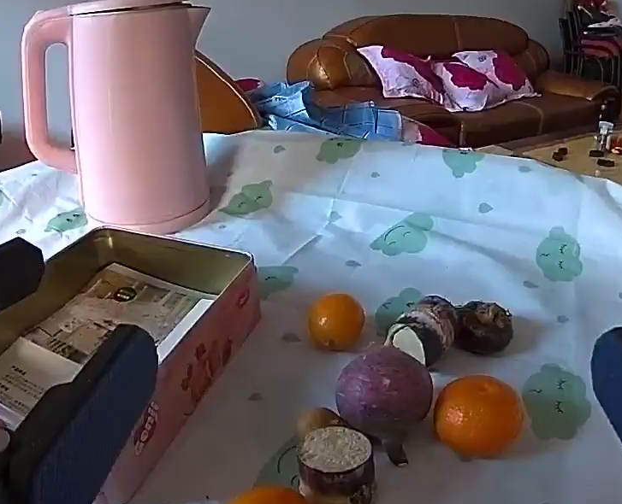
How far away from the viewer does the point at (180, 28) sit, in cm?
44.7 cm
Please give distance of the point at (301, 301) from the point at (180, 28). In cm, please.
27.3 cm
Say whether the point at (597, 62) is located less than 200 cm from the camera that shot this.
no
